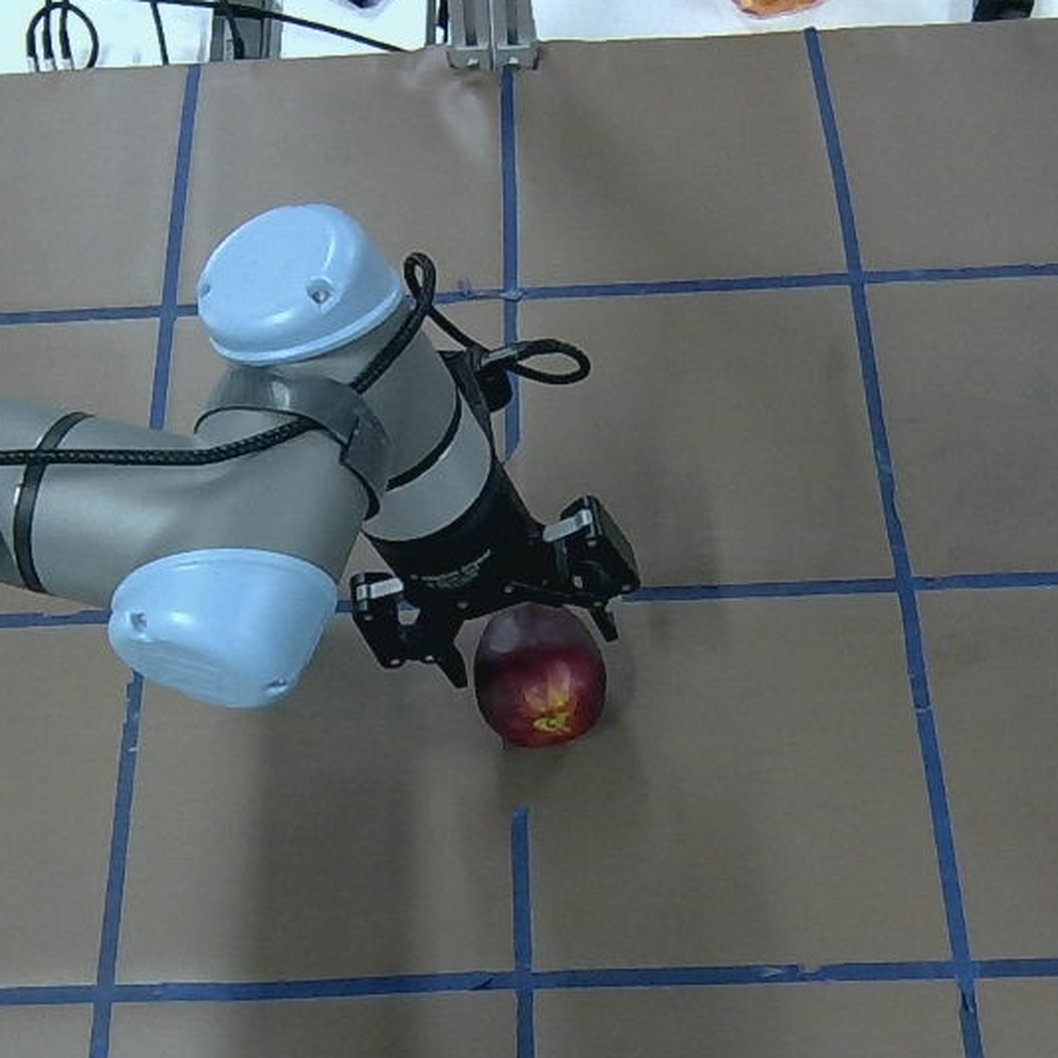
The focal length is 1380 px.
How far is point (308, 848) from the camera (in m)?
0.82
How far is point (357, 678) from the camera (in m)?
0.87
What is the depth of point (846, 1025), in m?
0.77
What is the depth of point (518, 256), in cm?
99.6
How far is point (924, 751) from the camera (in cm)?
83.0
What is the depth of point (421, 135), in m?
1.04
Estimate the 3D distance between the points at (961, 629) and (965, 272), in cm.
27.3
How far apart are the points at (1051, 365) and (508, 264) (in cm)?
38.0
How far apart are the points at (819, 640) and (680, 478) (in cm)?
14.2
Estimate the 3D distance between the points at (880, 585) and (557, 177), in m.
0.40
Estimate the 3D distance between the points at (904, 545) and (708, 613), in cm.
13.6
